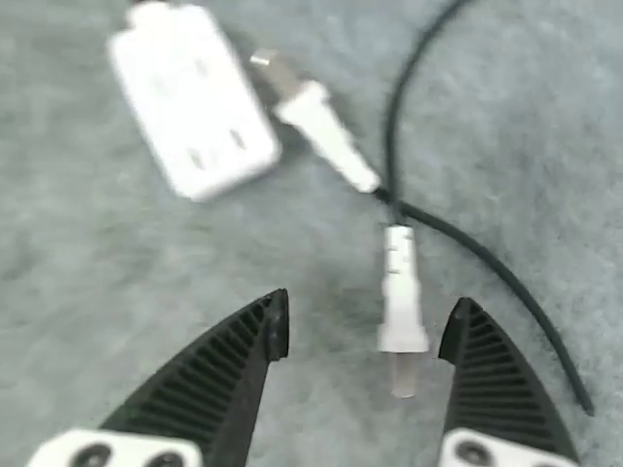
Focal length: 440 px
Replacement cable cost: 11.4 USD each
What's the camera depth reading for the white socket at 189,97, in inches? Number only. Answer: 4.7
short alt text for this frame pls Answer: Gripper over cable ends and white block
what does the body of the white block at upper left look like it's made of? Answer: plastic
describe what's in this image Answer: Two black ribbed gripper fingers reach over a mottled grey surface with dark cables ending in white connectors and a white slotted block nearby.
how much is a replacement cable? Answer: 11.4 USD
